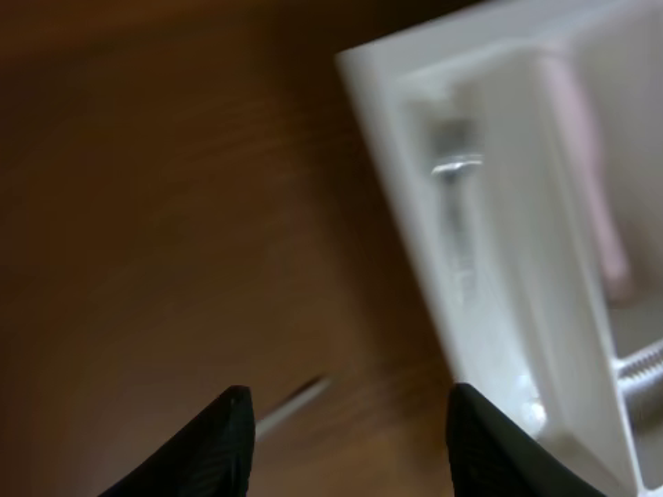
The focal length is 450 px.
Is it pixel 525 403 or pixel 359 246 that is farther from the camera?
pixel 525 403

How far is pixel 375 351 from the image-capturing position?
0.28m

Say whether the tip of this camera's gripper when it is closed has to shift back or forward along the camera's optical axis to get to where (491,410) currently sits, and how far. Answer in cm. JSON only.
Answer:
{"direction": "back", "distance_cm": 1.8}

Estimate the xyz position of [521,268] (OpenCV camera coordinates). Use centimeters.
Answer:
(12.5, 1.3, 29.0)

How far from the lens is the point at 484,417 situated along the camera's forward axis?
74 mm

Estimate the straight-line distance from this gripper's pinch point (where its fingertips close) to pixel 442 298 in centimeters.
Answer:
14.8

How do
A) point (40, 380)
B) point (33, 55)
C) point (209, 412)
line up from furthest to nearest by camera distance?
point (40, 380)
point (33, 55)
point (209, 412)

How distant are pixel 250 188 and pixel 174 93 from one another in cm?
6.3

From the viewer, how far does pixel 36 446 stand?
0.852 feet

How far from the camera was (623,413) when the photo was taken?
26.7 centimetres

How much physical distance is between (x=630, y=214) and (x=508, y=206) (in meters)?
0.09

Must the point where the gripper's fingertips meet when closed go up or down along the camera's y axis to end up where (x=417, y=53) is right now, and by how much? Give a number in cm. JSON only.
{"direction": "up", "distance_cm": 12.7}

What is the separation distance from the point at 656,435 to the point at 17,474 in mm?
422

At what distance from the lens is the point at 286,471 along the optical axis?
0.948ft

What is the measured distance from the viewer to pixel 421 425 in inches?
11.83

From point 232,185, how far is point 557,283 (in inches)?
7.95

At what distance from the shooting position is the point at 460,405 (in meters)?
0.08

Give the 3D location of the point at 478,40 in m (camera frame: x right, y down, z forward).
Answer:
(0.072, -0.102, 0.215)

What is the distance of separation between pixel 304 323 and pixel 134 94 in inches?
6.19

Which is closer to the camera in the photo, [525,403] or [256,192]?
[256,192]

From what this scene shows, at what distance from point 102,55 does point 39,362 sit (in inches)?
6.62

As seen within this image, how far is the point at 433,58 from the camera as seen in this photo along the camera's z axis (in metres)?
0.21

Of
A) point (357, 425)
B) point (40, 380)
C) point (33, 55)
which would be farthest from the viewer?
point (357, 425)

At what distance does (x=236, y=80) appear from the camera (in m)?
0.25

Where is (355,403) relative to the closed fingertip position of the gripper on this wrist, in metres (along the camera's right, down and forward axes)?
(0.012, 0.067, 0.194)

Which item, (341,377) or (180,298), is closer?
(180,298)

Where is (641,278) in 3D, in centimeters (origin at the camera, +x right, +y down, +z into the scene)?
(21.9, 2.1, 30.3)
